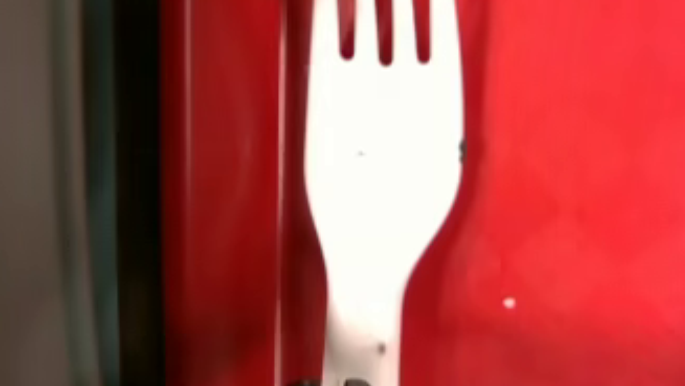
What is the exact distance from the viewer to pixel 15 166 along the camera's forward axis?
80 mm

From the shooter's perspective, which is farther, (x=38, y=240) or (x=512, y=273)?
(x=512, y=273)

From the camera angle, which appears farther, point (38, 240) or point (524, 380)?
point (524, 380)

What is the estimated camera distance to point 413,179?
0.347 ft

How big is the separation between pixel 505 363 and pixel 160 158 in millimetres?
64

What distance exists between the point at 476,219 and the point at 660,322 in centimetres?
3.2

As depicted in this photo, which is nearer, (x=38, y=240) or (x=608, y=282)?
(x=38, y=240)

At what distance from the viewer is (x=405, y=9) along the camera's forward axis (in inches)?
4.10

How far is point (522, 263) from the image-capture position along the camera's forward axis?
10.8 cm

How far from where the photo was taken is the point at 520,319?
11.0cm

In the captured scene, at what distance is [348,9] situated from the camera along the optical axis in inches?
4.26

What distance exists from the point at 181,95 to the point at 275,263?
3.4cm

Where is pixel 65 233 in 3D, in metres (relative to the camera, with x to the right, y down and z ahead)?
(-0.036, 0.005, 0.088)

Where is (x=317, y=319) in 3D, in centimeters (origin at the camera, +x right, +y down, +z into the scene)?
(-0.4, 2.2, 11.7)

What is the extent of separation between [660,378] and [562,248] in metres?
0.025

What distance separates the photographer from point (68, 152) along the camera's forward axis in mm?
87

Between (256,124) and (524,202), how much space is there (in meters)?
0.044

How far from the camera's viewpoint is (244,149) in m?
0.109

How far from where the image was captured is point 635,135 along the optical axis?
0.100 m

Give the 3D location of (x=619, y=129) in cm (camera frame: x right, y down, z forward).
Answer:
(4.1, -1.0, 10.1)
